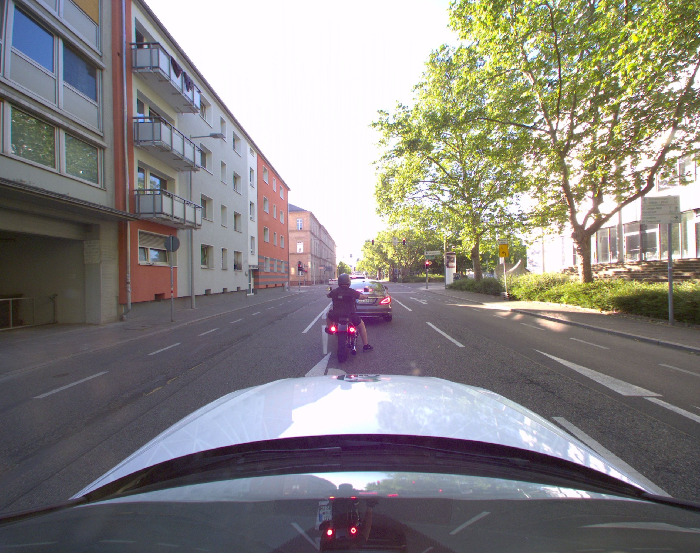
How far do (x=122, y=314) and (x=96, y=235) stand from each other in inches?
112

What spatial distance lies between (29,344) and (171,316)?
4448 millimetres

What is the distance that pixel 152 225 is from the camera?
1084 centimetres

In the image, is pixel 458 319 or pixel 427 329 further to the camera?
pixel 458 319

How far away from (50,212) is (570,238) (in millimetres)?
18396

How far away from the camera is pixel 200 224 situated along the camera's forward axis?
1230 centimetres

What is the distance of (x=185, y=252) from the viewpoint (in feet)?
42.4

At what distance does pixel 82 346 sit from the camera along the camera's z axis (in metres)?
6.46

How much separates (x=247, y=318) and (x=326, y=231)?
59785 millimetres

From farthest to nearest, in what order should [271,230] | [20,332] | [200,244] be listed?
[271,230], [200,244], [20,332]

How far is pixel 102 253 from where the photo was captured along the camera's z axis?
893 centimetres

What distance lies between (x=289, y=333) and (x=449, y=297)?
15.0 metres

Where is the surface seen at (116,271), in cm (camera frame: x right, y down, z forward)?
(-855, -11, 938)

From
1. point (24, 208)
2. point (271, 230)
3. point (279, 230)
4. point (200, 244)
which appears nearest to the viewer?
point (24, 208)

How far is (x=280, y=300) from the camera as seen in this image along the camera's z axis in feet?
62.2

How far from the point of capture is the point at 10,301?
8599 mm

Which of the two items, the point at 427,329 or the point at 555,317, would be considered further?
the point at 555,317

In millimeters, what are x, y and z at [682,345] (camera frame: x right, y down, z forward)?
(6832, 1456, 5460)

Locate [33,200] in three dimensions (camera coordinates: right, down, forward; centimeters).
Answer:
(-819, -188, 667)

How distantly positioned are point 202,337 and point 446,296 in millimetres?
17458

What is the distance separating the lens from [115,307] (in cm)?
937

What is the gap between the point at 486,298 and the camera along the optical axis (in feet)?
52.5

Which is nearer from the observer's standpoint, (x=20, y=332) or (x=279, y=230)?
(x=20, y=332)
